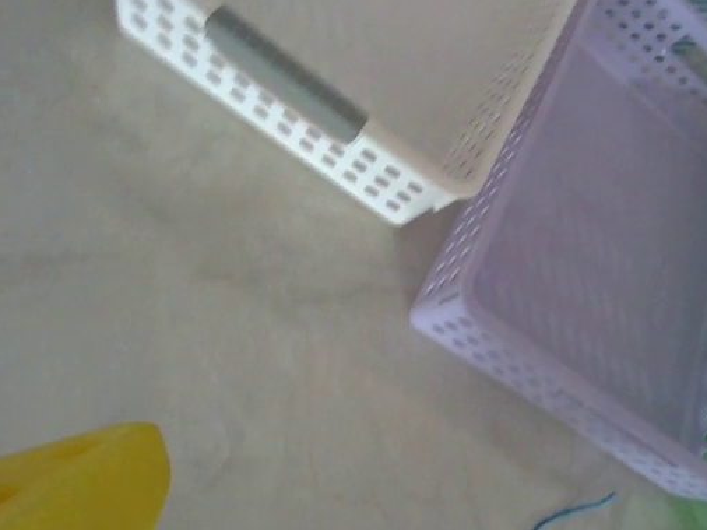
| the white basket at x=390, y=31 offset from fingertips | 1.2 inches left, 1.5 inches up, 13.2 inches forward. |
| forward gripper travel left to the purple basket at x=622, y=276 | 11.7 inches. |
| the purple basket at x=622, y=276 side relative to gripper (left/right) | Right. |
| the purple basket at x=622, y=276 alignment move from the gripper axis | 5.6 inches right, 5.3 inches down. |
